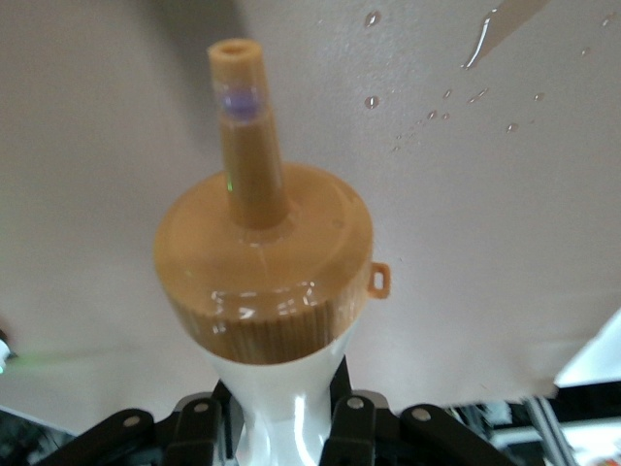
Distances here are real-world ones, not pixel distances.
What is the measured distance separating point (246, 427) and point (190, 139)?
252 millimetres

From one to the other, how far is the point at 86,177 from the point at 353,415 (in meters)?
0.335

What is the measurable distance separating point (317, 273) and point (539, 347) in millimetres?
768

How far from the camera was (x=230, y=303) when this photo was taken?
0.288 feet

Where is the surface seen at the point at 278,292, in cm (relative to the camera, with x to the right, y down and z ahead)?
(-0.8, 1.4, 8.9)

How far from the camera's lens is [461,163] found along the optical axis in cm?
35.8

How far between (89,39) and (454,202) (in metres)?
0.349

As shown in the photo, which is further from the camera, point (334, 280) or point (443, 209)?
point (443, 209)

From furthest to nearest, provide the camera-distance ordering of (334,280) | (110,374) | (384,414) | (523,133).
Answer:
(110,374) > (523,133) > (384,414) > (334,280)

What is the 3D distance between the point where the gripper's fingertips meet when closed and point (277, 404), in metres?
0.051

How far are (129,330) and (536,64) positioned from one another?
59.0 centimetres

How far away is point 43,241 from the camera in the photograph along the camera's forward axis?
0.400 meters

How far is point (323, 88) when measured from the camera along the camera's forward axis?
29.2 centimetres

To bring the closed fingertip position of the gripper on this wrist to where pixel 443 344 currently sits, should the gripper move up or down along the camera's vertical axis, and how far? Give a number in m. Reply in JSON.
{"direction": "down", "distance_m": 0.135}

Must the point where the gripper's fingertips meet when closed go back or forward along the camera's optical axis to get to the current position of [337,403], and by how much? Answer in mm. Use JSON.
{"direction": "back", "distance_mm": 45}

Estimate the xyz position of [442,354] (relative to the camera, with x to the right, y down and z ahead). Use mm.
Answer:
(244, 225, 700)

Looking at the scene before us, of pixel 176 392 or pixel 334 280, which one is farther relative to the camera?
pixel 176 392

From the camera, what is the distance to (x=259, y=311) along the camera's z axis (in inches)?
3.44

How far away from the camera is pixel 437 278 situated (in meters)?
0.504

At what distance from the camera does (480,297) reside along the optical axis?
0.551m

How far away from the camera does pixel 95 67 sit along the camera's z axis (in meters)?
0.268

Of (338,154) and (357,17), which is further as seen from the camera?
(338,154)

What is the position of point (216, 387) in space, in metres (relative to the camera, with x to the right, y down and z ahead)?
(-0.033, 0.053, 0.129)

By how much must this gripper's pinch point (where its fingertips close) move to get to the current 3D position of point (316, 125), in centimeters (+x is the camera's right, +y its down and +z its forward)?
(1.4, -15.2, 15.3)

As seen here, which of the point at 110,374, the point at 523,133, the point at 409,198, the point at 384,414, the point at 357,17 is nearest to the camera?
the point at 384,414

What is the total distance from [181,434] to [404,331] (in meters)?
0.560

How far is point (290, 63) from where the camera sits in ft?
0.904
